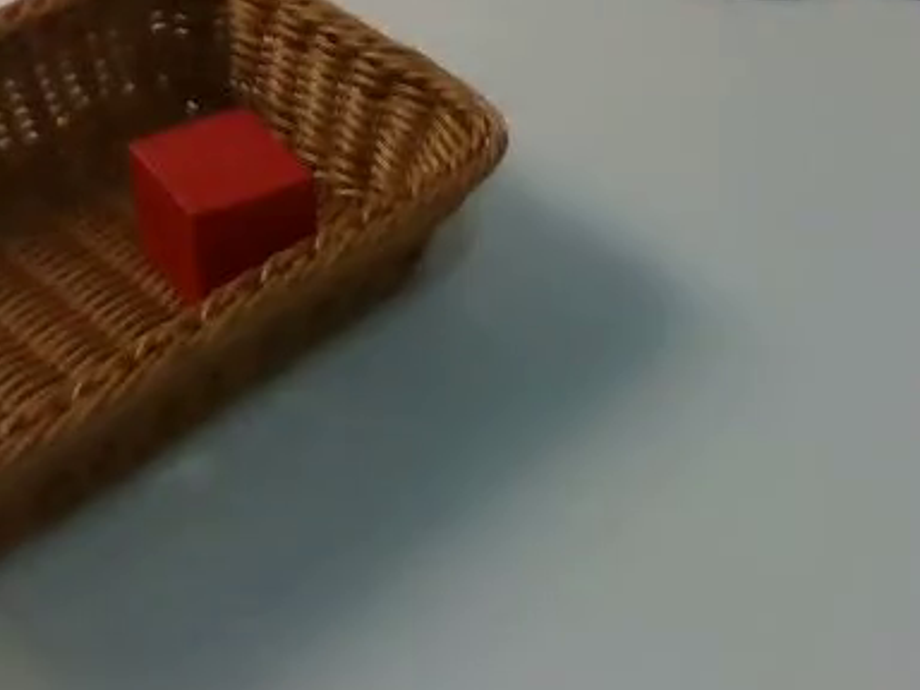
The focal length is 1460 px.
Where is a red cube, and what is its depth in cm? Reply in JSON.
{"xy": [219, 197], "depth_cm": 50.9}
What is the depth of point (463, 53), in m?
0.685
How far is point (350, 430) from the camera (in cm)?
51.7
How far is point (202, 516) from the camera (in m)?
0.486
